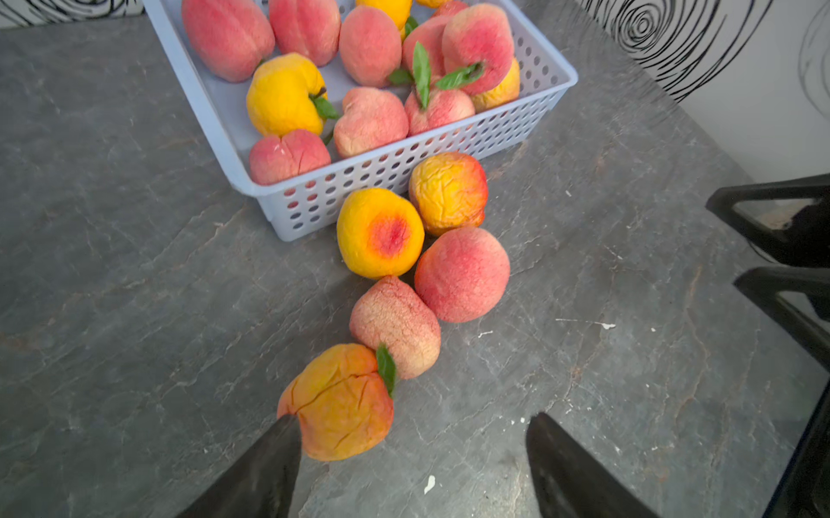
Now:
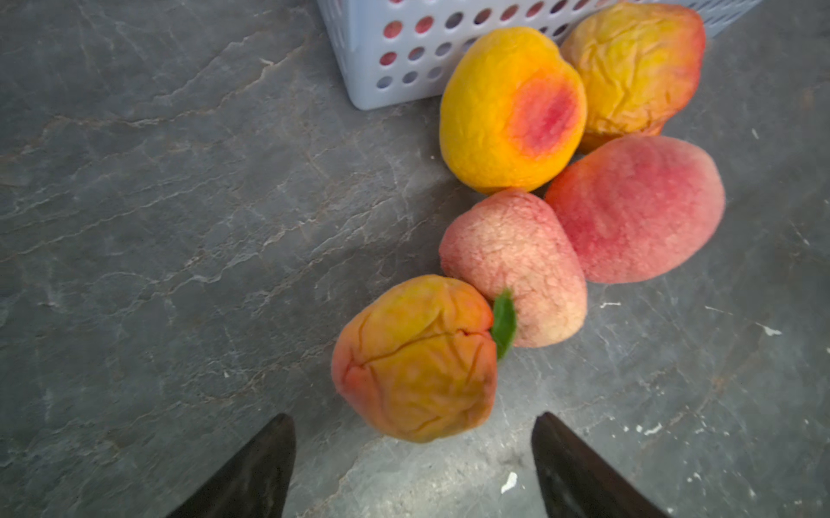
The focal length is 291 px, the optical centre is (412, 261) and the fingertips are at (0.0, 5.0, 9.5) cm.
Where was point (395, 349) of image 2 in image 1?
[313, 397]
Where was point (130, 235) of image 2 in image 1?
[128, 364]
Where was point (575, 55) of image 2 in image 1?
[413, 188]
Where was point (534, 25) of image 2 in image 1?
[383, 177]
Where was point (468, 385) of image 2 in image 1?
[360, 409]
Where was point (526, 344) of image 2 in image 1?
[407, 375]
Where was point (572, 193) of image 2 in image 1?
[423, 271]
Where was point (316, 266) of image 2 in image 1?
[265, 356]
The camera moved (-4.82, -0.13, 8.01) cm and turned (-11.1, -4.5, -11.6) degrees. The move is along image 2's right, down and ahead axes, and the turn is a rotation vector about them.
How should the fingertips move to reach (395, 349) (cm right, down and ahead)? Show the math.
Match in image 1: (313, 397)
Lens distortion: small
With the camera's turn undone = (313, 397) rotated by (11.1, 4.5, 11.6) degrees = (325, 313)
Disparity in x = 325 - 395 = -70 px
Pixels from centre = 325 - 412 = -87 px
Depth = (focal length * move right - pixels from centre * move ahead) / disparity = (291 * (-4.82) - (-87) * 8.01) / (-70) = (-1402.62 - (-696.87)) / (-70) = -705.75 / (-70) = 10.1 cm
Right of the camera ~ -0.6 cm
Down from the camera ~ 2.8 cm
Offset = (right, down, depth) - fingertips = (-0.6, 2.8, 10.1) - (0.0, 5.0, 9.5) = (-0.6, -2.2, 0.6) cm
Between the fingers? maybe
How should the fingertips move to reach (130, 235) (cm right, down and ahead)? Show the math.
Match in image 1: (128, 364)
Lens distortion: small
With the camera's turn undone = (128, 364) rotated by (11.1, 4.5, 11.6) degrees = (169, 249)
Disparity in x = 169 - 130 = 39 px
Pixels from centre = 169 - 412 = -243 px
Depth = (focal length * move right - pixels from centre * move ahead) / disparity = (291 * (-4.82) - (-243) * 8.01) / 39 = (-1402.62 - (-1946.43)) / 39 = 543.81 / 39 = 13.9 cm
Right of the camera = (x - centre x) * depth / focal length = (130 - 412) * 13.9 / 291 = -13.5 cm
Down from the camera = (y - centre y) * depth / focal length = (235 - 261) * 13.9 / 291 = -1.2 cm
Offset = (right, down, depth) - fingertips = (-13.5, -1.2, 13.9) - (0.0, 5.0, 9.5) = (-13.5, -6.2, 4.4) cm
Between the fingers? no
